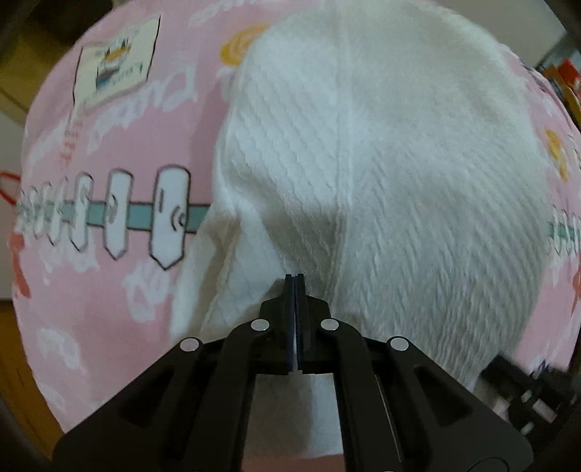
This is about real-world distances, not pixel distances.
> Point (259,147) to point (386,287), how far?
10.8 cm
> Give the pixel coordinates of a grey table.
can't see any grey table
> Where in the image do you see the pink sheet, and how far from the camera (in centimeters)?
(109,291), 15.3 cm
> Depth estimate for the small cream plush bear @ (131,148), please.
not in this picture
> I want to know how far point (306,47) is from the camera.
12.8 cm
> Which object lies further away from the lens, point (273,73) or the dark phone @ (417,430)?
not visible
